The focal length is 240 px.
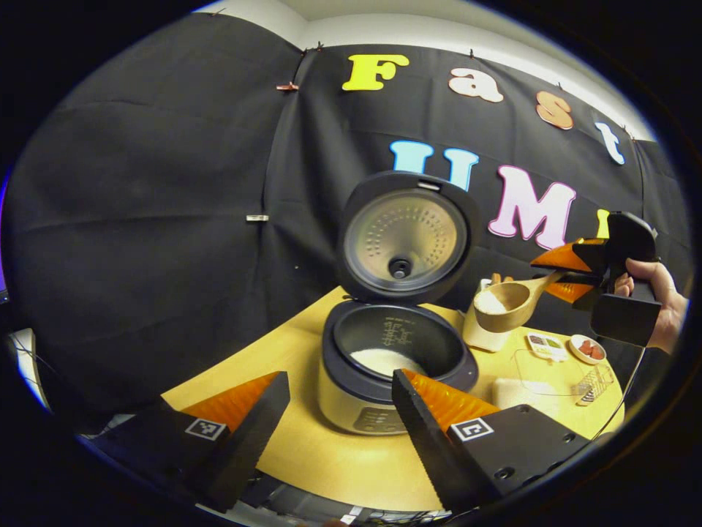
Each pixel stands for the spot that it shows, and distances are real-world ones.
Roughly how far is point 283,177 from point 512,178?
36.87 inches

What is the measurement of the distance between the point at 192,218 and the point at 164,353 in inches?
22.30

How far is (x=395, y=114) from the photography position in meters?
0.750

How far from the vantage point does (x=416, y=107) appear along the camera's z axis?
0.713 metres

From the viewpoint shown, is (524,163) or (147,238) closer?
(147,238)

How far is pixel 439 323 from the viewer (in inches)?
15.08

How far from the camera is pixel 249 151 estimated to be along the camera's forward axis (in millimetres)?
783

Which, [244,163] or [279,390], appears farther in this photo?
[244,163]

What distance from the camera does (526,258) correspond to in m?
0.702

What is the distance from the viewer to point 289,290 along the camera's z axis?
1031mm

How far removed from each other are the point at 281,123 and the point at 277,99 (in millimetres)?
148

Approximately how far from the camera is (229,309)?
0.886 metres

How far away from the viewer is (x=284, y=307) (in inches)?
40.66

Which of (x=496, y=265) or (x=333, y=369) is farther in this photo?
(x=496, y=265)

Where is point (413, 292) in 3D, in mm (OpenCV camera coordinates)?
(117, 60, 421)

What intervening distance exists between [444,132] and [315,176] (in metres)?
0.564

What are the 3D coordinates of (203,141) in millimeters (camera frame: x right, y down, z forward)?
(-491, -477, 574)

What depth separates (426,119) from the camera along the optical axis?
717 millimetres

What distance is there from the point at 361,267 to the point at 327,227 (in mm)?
582

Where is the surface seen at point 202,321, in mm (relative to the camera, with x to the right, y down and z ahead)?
(-577, 256, 757)

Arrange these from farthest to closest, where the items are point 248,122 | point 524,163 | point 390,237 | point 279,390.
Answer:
point 248,122, point 524,163, point 390,237, point 279,390

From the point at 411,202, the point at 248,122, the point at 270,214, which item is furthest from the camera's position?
the point at 270,214

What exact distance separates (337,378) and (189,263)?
70.8 cm
